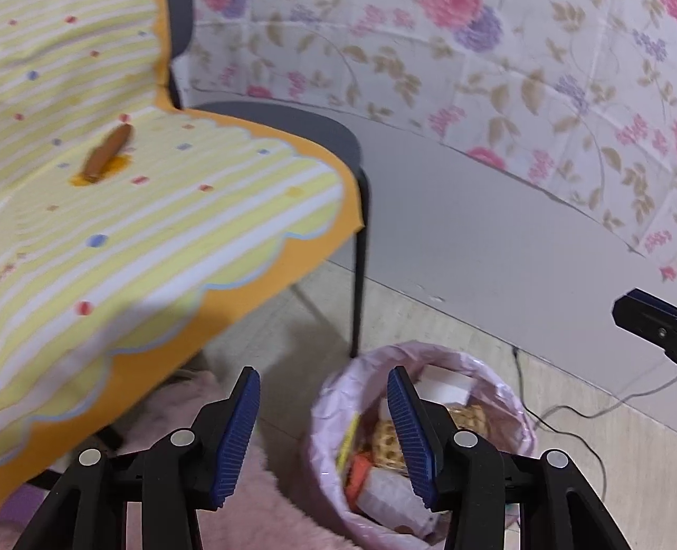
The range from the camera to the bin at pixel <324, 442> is 298 mm.
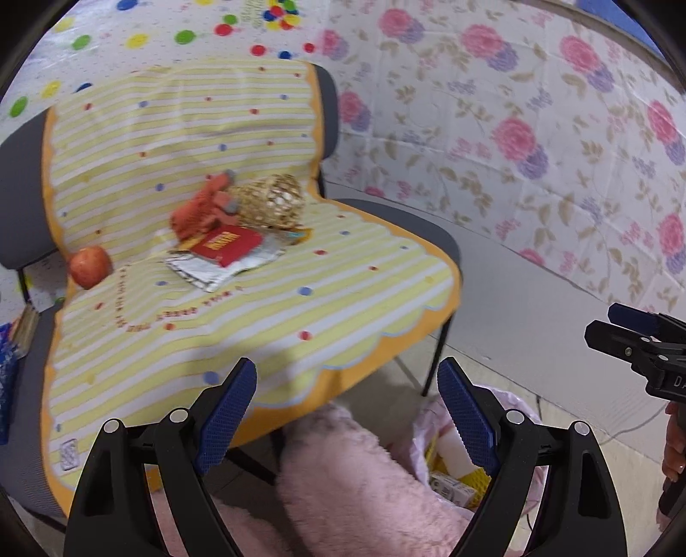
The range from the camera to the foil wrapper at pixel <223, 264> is 295 mm.
